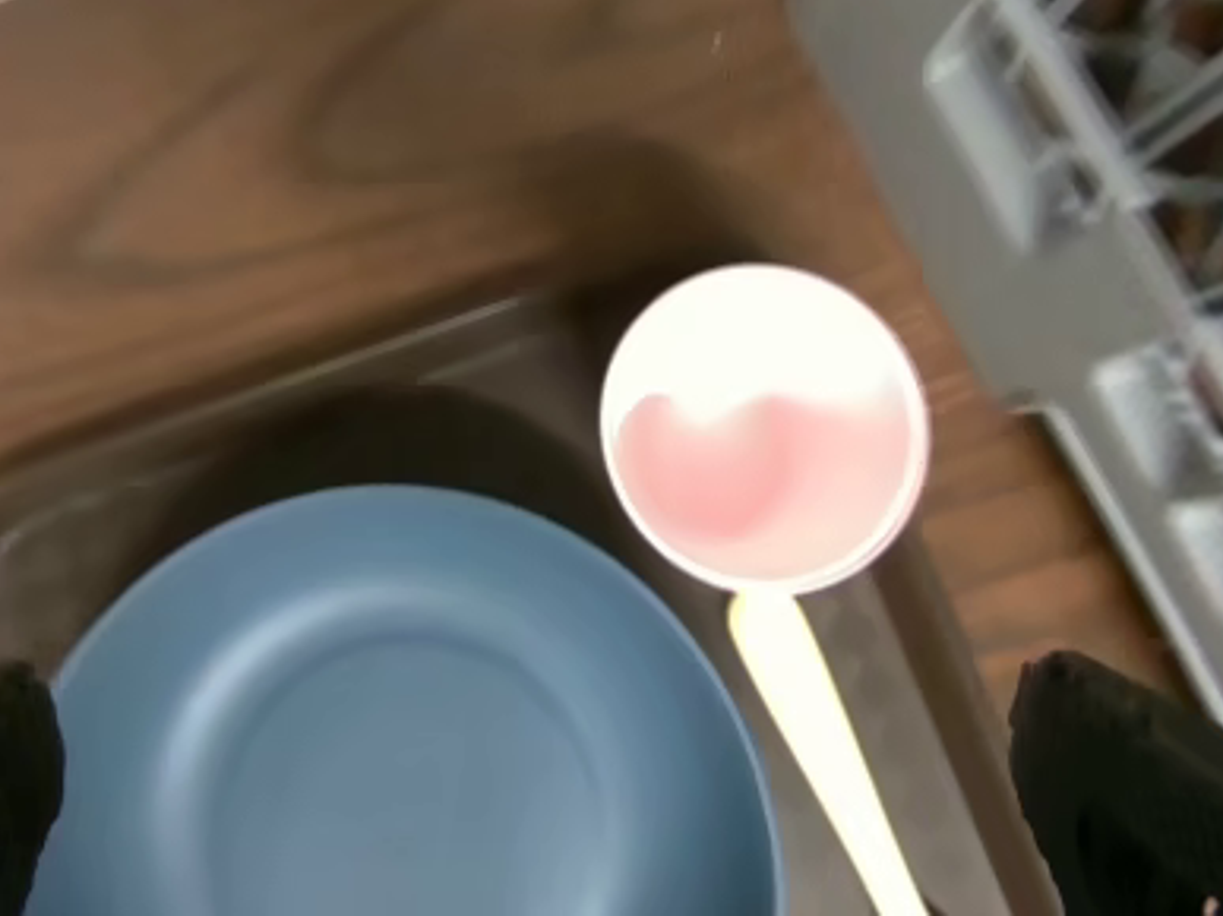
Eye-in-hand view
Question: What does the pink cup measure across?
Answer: The width of the pink cup is 7.6 cm.

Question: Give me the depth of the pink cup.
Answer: The pink cup has a depth from the camera of 28.3 cm.

